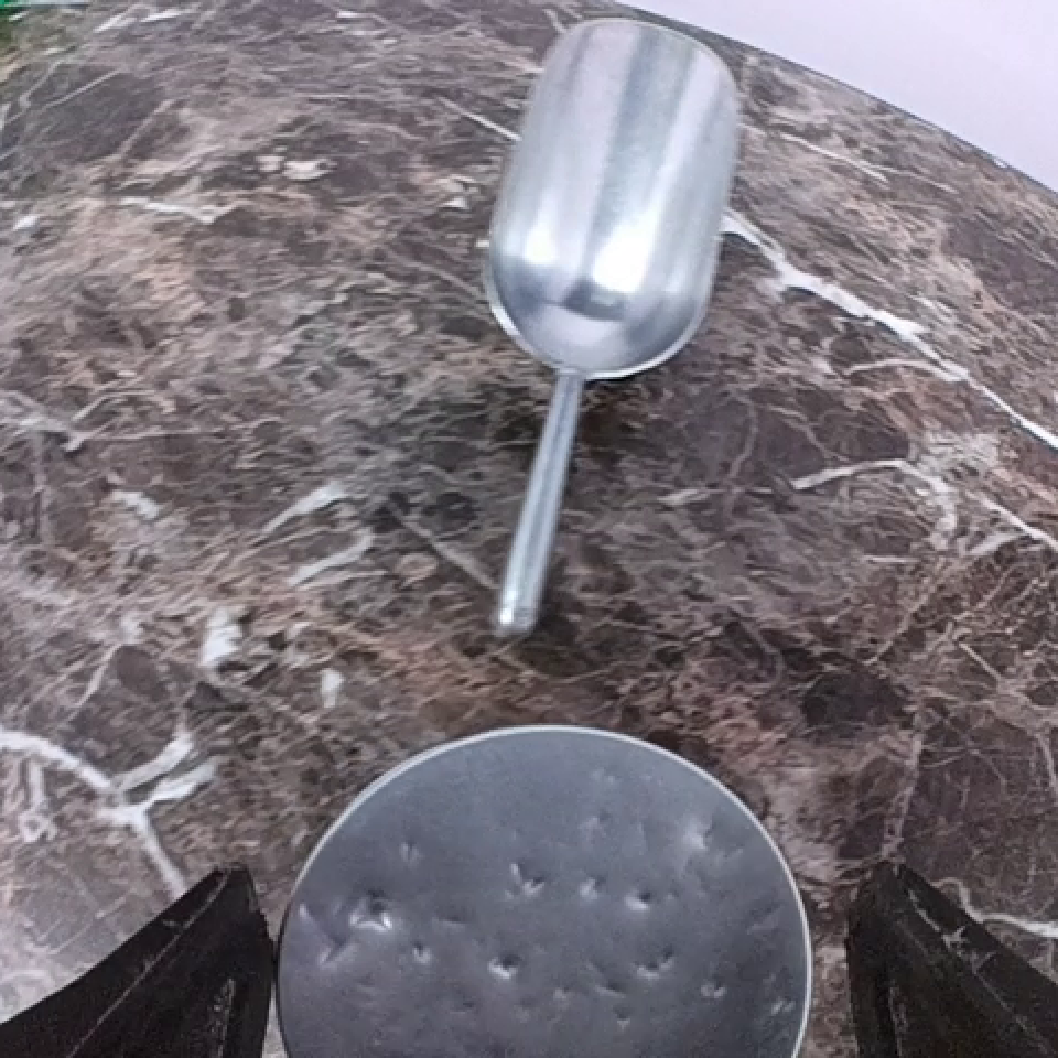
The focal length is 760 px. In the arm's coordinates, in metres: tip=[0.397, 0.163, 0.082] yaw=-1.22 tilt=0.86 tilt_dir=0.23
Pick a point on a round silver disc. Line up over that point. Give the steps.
Round silver disc: at (536, 891)
Where the gripper would land: (559, 914)
Offset right in the image ≈ -0.003 m
Offset up in the image ≈ 0.003 m
Image right, in the arm's axes = (cos(yaw), sin(yaw)) = (cos(-1.22), sin(-1.22)) = (0.344, -0.939)
Image up, in the arm's axes = (-sin(yaw), cos(yaw)) = (0.939, 0.344)
Move = offset right · image right + offset up · image up = -0.003 · (0.344, -0.939) + 0.003 · (0.939, 0.344) = (0.002, 0.004) m
New position = tip + move = (0.397, 0.163) + (0.002, 0.004) = (0.399, 0.167) m
Distance to move = √(0.002² + 0.004²) = 0.004 m
Lined up before moving (within 0.02 m)? 0.004 < 0.02, so yes
